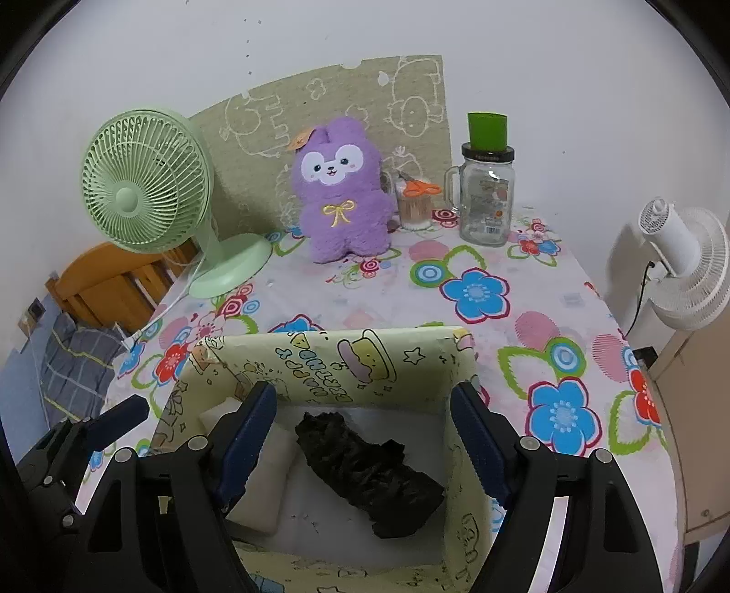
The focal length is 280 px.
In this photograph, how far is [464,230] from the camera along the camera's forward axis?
1.228 feet

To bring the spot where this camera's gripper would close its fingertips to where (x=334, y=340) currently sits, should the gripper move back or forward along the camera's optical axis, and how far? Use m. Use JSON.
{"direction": "forward", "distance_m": 0.044}

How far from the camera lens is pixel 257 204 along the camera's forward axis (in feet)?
1.598

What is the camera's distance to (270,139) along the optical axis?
0.397 meters

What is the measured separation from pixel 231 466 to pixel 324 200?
0.352 metres

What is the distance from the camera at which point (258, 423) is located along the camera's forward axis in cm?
9.2

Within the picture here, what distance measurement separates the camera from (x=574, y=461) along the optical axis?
0.200 ft

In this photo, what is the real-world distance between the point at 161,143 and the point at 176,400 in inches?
10.97

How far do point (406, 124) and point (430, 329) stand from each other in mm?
378

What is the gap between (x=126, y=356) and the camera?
0.345 metres

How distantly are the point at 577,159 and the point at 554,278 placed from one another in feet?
0.975

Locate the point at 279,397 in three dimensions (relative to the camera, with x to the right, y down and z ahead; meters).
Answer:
(-0.071, 0.073, 0.223)

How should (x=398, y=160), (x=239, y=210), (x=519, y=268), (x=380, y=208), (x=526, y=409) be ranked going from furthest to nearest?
(x=239, y=210) → (x=398, y=160) → (x=380, y=208) → (x=519, y=268) → (x=526, y=409)

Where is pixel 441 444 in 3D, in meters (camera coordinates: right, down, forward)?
(0.060, 0.101, 0.191)

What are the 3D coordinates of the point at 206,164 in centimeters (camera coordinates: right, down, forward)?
(-18.8, -17.8, 26.5)

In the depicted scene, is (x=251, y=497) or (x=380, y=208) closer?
(x=251, y=497)

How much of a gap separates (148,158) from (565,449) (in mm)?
509

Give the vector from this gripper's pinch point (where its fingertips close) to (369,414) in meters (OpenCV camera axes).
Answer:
(0.004, 0.046, 0.086)

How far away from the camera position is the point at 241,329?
1.112 ft

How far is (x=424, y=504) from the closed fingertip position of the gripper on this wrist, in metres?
0.085

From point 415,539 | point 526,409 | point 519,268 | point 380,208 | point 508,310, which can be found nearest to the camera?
point 415,539

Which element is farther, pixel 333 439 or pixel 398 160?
pixel 398 160

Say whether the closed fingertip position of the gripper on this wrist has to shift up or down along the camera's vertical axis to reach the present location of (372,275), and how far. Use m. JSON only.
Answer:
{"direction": "up", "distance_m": 0.085}

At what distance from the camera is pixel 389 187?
404 millimetres

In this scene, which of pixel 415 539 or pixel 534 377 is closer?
pixel 415 539

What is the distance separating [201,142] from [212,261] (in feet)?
0.731

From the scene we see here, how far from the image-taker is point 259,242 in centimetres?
46.2
